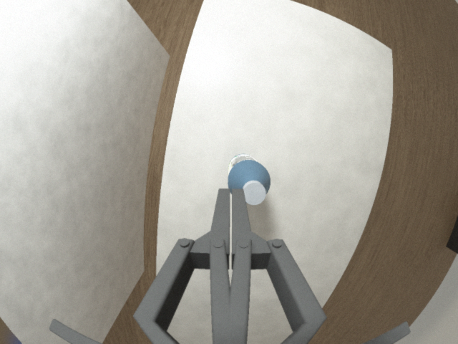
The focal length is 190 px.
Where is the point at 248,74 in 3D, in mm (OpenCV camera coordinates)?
(47, -229, 407)

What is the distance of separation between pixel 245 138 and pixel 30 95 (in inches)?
21.04

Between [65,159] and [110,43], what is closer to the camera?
[65,159]

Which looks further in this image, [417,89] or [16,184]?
[417,89]

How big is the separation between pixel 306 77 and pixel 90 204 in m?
0.812

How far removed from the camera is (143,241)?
1197mm

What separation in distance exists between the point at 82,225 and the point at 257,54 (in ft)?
2.542

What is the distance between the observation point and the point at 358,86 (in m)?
0.405

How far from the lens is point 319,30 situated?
37.8 cm

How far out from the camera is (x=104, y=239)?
685mm

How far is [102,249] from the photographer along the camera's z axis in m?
0.666

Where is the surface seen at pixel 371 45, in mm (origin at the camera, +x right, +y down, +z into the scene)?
(442, -393, 377)

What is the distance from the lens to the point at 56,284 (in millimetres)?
351

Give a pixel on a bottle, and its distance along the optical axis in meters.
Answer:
(248, 174), 0.270 meters

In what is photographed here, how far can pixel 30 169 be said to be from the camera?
27.8 cm

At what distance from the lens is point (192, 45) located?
0.392 metres

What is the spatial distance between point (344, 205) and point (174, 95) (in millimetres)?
1025
